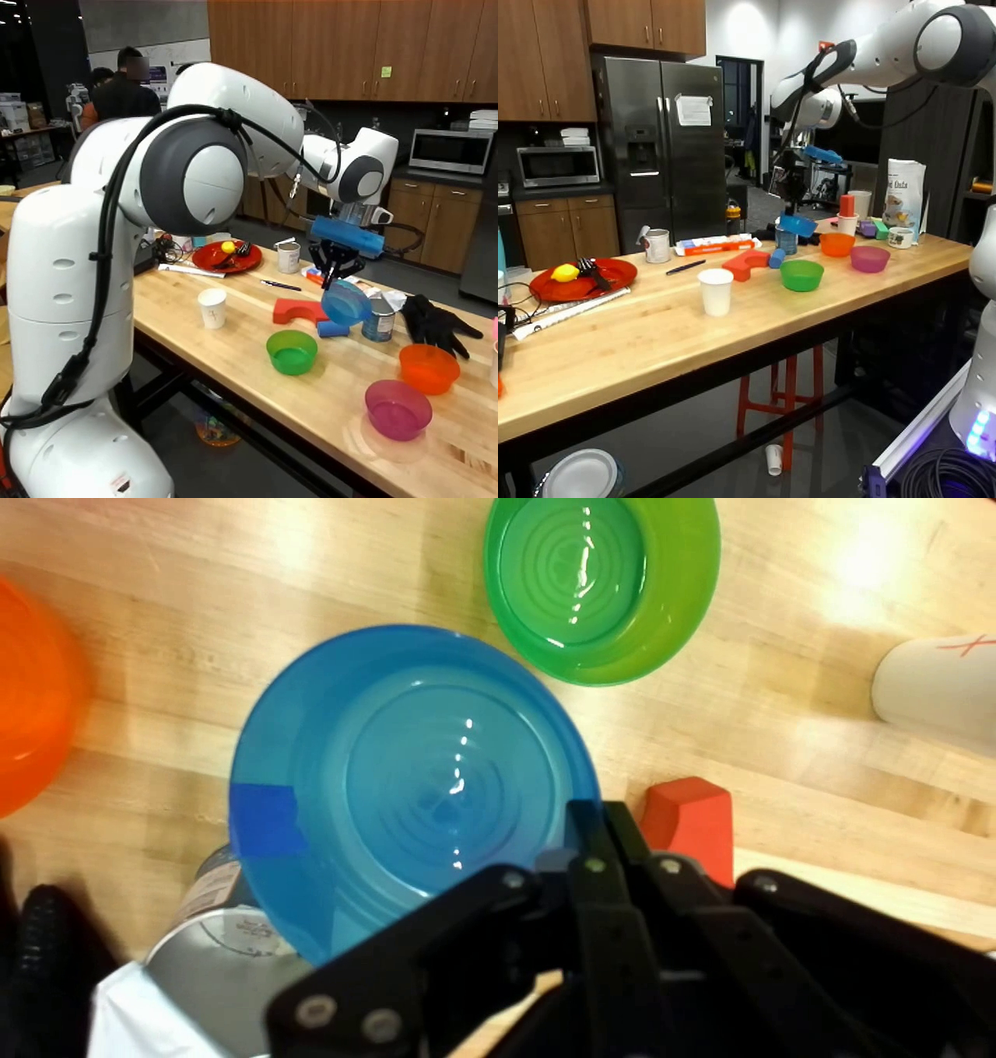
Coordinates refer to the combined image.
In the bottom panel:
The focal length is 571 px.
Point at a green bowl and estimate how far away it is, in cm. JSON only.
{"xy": [676, 591], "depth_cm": 30.1}
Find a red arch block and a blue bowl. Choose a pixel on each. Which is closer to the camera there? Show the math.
Red arch block: pixel (700, 828), depth ≈ 33.4 cm
Blue bowl: pixel (444, 762), depth ≈ 19.9 cm
Depths: 19.9 < 33.4
Closer to the camera: blue bowl
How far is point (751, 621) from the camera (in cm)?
34.8
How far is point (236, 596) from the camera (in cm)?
28.0
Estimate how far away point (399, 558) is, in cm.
29.2
